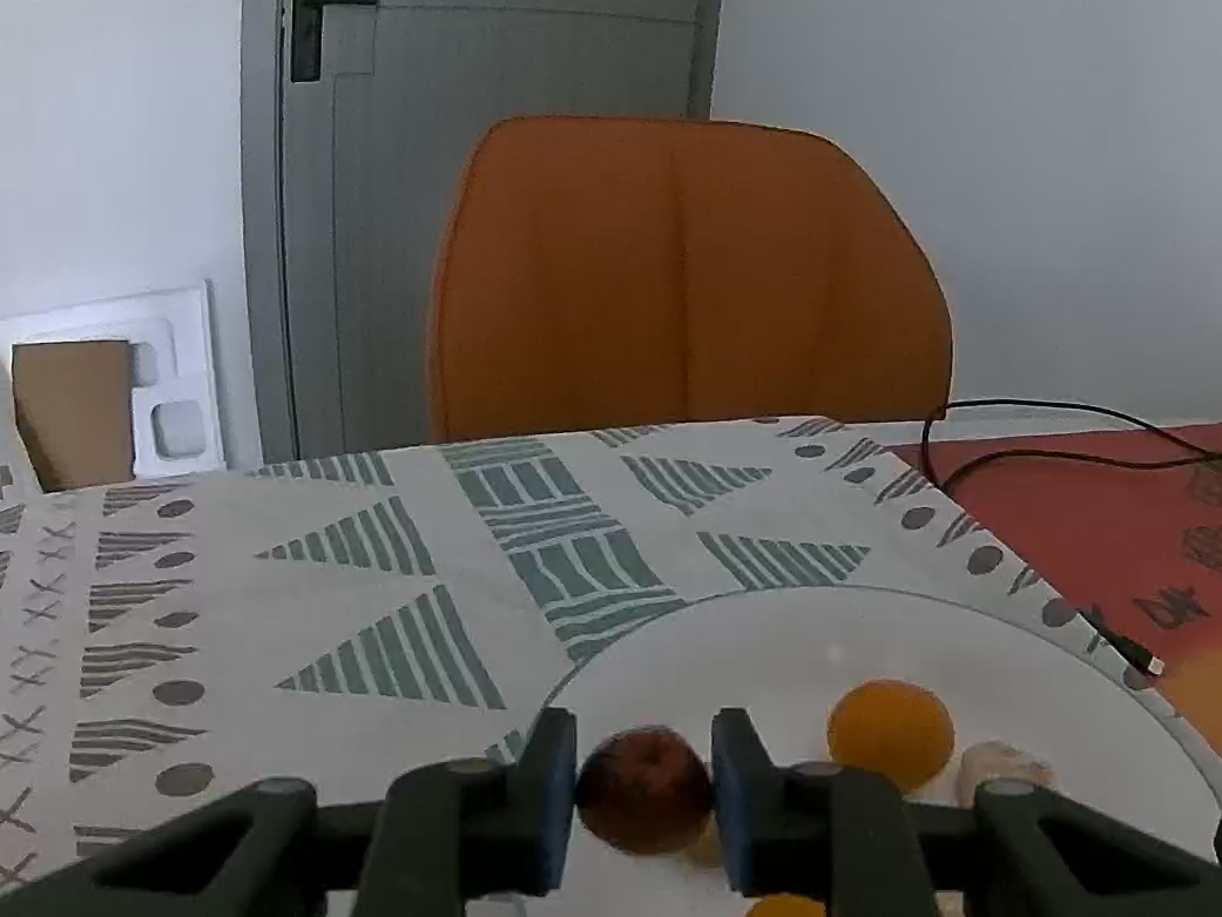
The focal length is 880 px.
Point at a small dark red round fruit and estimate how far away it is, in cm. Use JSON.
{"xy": [641, 795], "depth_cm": 12.3}
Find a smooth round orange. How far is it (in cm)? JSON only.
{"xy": [895, 732], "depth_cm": 24.4}
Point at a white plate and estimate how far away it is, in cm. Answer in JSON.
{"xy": [777, 658], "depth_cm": 28.4}
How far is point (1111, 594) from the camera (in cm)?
39.8
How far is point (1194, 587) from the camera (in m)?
0.409
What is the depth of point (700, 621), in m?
0.282
